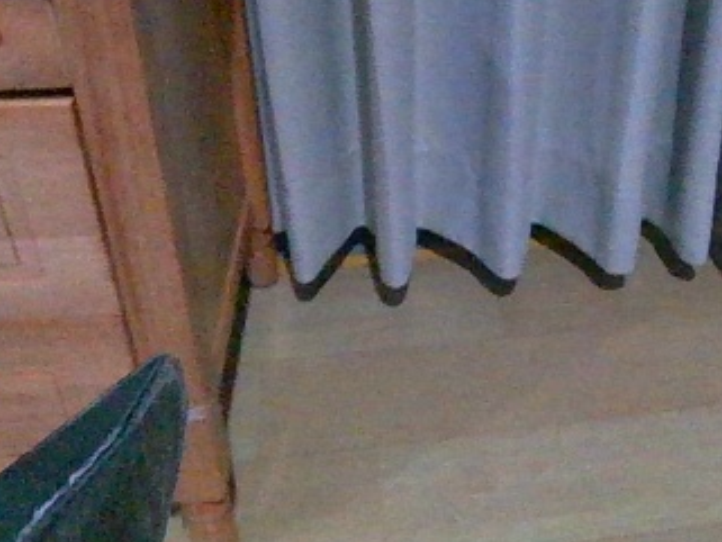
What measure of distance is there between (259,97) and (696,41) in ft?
1.408

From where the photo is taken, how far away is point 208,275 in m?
0.647

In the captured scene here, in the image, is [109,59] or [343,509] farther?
[343,509]

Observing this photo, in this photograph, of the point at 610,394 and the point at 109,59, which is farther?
the point at 610,394

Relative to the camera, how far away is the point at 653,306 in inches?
39.37

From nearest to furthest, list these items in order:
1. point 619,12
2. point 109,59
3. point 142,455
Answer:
point 142,455, point 109,59, point 619,12

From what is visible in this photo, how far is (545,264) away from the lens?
3.525 ft

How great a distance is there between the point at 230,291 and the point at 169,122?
203 millimetres

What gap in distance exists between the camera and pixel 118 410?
0.093 metres

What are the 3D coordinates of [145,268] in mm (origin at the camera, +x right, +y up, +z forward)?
(-129, 3, 564)

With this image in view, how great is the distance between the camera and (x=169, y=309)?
0.582m

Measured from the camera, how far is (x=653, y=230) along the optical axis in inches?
43.90

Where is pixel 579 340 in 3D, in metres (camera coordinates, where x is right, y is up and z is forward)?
(0.238, -0.076, 0.968)

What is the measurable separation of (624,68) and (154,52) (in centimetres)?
47.2

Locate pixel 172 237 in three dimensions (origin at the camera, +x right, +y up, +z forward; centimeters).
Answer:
(-11.1, 2.1, 55.3)

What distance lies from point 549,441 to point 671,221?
0.923 ft

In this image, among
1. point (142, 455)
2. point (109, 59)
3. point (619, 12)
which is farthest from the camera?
point (619, 12)

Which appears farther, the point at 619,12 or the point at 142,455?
the point at 619,12

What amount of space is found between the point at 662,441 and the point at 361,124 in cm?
42.3

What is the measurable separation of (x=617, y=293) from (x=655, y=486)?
282mm

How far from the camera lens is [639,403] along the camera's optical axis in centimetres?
88.6

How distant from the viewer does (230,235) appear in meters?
0.742

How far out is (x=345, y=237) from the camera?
0.944m
